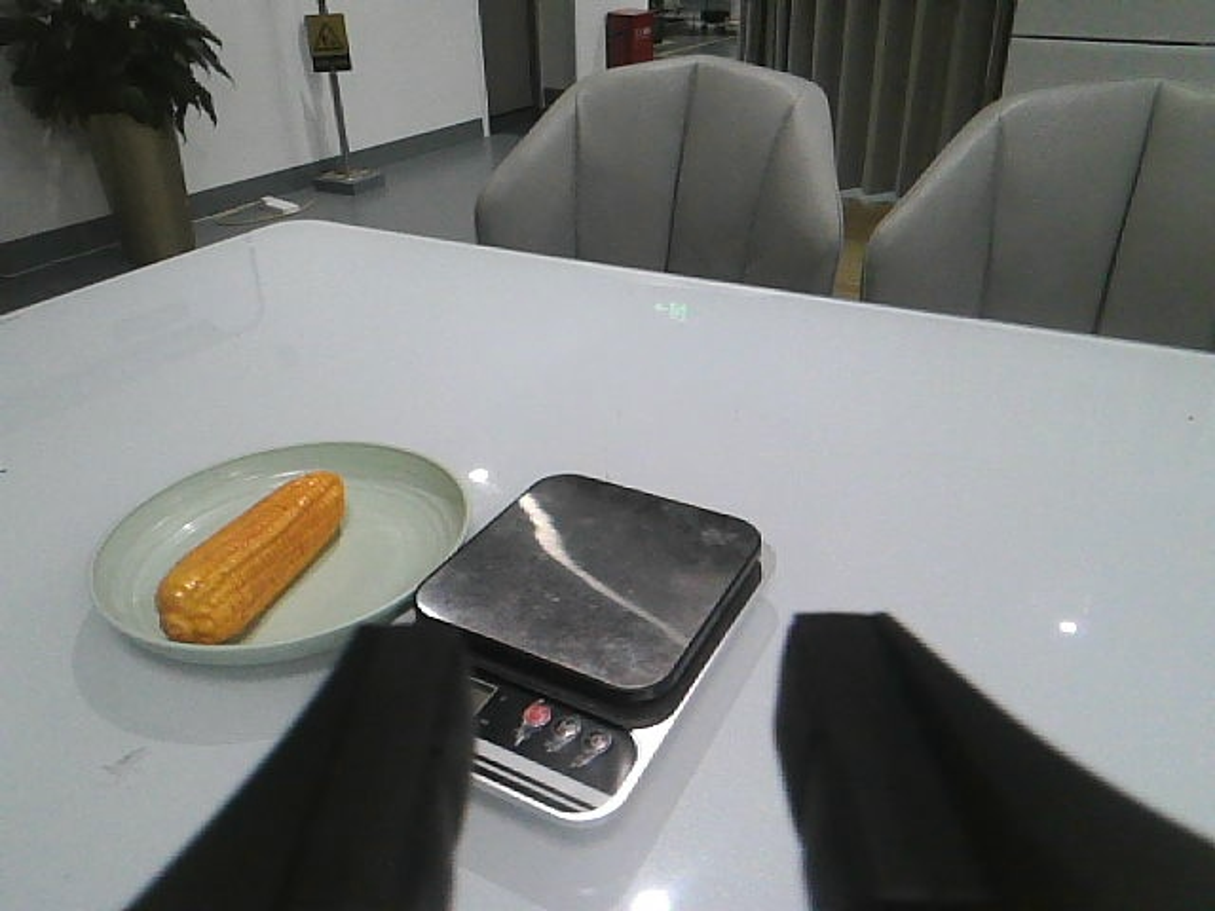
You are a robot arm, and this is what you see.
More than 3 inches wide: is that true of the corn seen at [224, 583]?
no
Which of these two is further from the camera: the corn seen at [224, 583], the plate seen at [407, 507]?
The plate.
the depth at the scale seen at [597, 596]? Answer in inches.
Around 17.3 inches.
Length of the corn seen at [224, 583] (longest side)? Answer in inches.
Roughly 5.0 inches at its longest.
